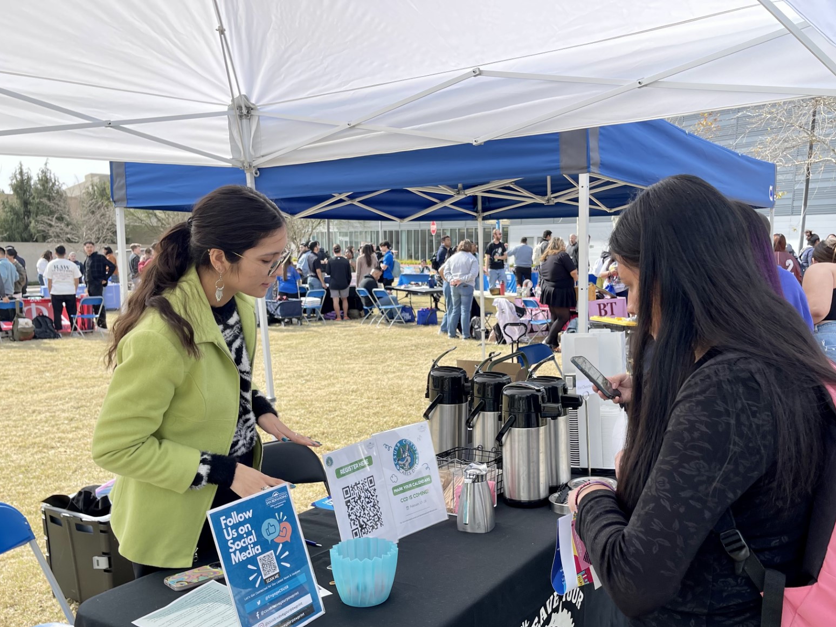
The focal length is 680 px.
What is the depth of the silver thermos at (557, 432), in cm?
204.3
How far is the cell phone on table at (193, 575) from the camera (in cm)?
150.9
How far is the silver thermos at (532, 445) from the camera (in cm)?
190.3
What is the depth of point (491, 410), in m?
2.076
